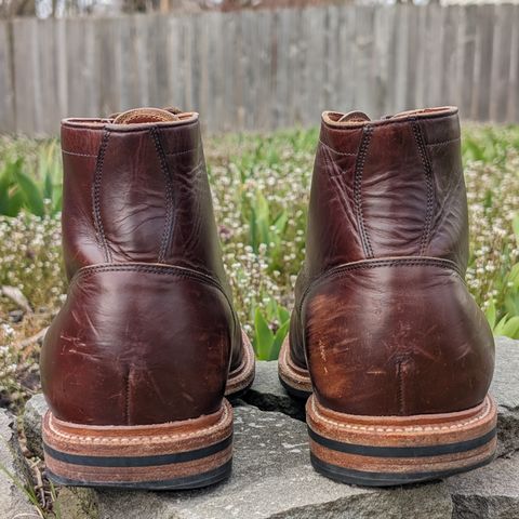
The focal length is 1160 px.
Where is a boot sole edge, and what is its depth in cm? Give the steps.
Location: (399, 446)
Edge pixels: (310, 448), (496, 441)
Apparent size = √((496 - 310)² + (448 - 441)²) = 186 px
Actual size ≈ 7.5 cm
Depth = focal length · actual size / apparent size = 1160 · 7.5 / 186 = 46.8 cm
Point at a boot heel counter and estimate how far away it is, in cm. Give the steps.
Location: (138, 346)
Edge pixels: (41, 374), (234, 322)
Apparent size = √((234 - 41)² + (374 - 322)²) = 200 px
Actual size ≈ 8.1 cm
Depth = focal length · actual size / apparent size = 1160 · 8.1 / 200 = 47.0 cm
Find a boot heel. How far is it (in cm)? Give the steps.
Location: (141, 452)
Edge pixels: (45, 456), (231, 450)
Apparent size = √((231 - 45)² + (456 - 450)²) = 186 px
Actual size ≈ 7.5 cm
Depth = focal length · actual size / apparent size = 1160 · 7.5 / 186 = 46.8 cm
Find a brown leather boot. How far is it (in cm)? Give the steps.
Location: (142, 313)
Edge pixels: (138, 111), (145, 488)
Apparent size = √((145 - 138)² + (488 - 111)²) = 377 px
Actual size ≈ 15.5 cm
Depth = focal length · actual size / apparent size = 1160 · 15.5 / 377 = 47.7 cm
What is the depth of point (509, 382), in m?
0.58
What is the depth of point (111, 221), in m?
0.48
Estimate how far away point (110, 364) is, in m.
0.47
